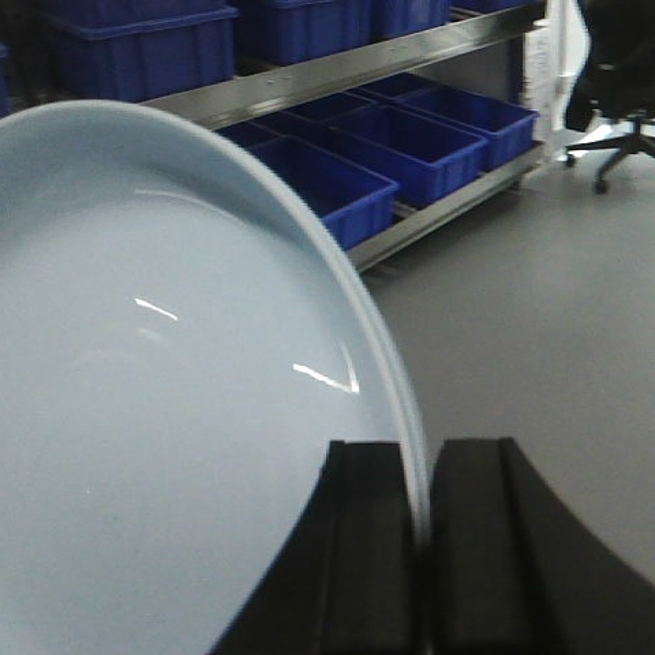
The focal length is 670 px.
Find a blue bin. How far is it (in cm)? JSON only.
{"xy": [411, 160], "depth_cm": 247.7}
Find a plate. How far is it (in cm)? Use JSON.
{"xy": [183, 337], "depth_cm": 16.7}
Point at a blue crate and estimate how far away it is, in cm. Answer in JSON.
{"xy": [356, 217], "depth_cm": 216.7}
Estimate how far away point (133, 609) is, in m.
0.163
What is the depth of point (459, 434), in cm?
161.0
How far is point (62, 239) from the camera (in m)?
0.175
